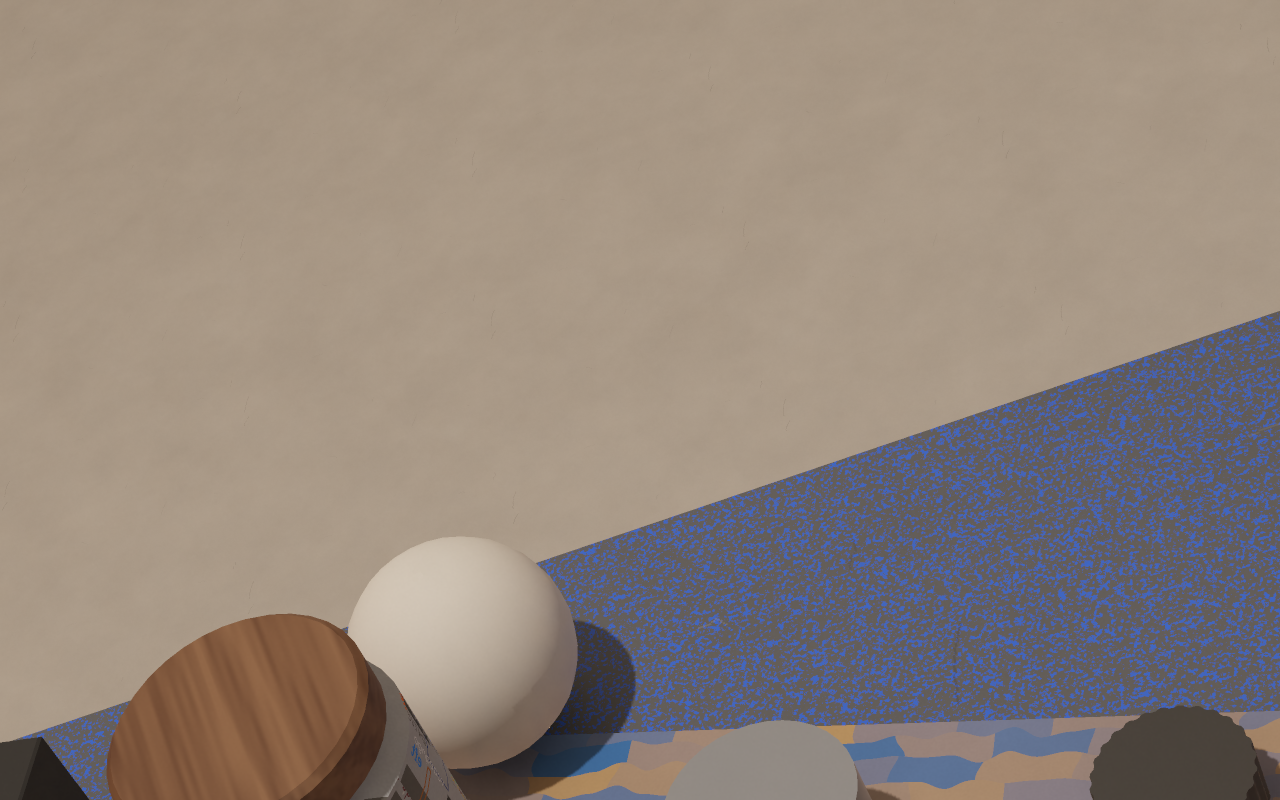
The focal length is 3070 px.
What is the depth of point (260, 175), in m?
2.40
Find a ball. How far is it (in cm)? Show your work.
Pixel: (470, 645)
Edge pixels: (407, 550), (544, 732)
Span in the image = sqrt((544 - 407)^2 + (732 - 550)^2) = 228 px
Actual span ≈ 6.5 cm
Distance from the camera = focal length * actual span / span in the image = 3070 * 6.5 / 228 = 87.5 cm
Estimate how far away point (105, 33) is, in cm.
263.0
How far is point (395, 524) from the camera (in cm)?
205.9
